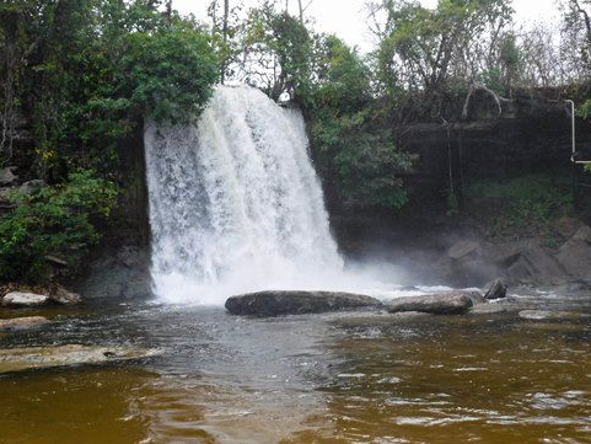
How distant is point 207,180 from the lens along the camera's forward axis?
18.4m

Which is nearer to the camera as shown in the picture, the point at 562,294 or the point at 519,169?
the point at 562,294

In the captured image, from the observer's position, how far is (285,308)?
1187cm

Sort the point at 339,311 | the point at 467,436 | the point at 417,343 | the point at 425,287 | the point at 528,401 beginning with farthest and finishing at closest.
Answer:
the point at 425,287 → the point at 339,311 → the point at 417,343 → the point at 528,401 → the point at 467,436

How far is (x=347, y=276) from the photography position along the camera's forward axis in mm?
20937

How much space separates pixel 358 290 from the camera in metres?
16.9

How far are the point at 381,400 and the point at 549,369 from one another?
7.30 feet

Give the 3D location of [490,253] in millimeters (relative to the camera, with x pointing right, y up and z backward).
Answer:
(6541, -1072, -20344)

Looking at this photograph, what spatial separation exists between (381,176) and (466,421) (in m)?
17.7

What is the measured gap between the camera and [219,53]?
78.8 ft

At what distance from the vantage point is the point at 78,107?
59.3 feet

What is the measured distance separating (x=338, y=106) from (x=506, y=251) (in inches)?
323

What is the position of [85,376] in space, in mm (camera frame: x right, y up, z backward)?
(-2236, -1648, -6222)

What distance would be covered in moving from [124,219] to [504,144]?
1441 centimetres

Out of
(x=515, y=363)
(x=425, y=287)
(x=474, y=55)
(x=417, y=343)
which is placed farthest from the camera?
(x=474, y=55)

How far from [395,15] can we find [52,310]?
16365 millimetres

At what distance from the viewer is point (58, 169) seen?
17.9 meters

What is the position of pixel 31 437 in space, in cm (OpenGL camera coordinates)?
(-192, -156, -423)

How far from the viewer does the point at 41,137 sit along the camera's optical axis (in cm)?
1757

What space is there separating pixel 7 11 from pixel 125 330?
39.4ft

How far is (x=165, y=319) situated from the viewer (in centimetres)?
1141

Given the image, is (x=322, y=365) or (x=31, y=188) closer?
(x=322, y=365)

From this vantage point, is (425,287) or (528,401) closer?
(528,401)
